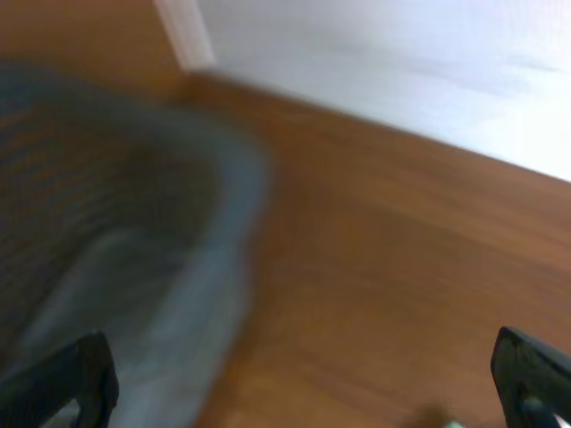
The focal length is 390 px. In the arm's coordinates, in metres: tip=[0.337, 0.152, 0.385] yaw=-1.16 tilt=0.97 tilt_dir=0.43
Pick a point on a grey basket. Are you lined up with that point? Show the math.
Grey basket: at (83, 178)
Where the gripper would land if lowered vertically: (313, 413)
Error right in the picture ≈ -0.269 m
Error up in the picture ≈ 0.237 m
Picture right, in the arm's axes = (cos(yaw), sin(yaw)) = (cos(-1.16), sin(-1.16)) = (0.399, -0.917)
Picture up, in the arm's axes = (-sin(yaw), cos(yaw)) = (0.917, 0.399)
Move = error right × picture right + error up × picture up = -0.269 × (0.399, -0.917) + 0.237 × (0.917, 0.399) = (0.110, 0.341) m
New position = tip + move = (0.337, 0.152) + (0.110, 0.341) = (0.447, 0.493) m
Length of the move = √(0.110² + 0.341²) = 0.358 m
Lined up (within 0.02 m)? 0.358 ≥ 0.02, so no
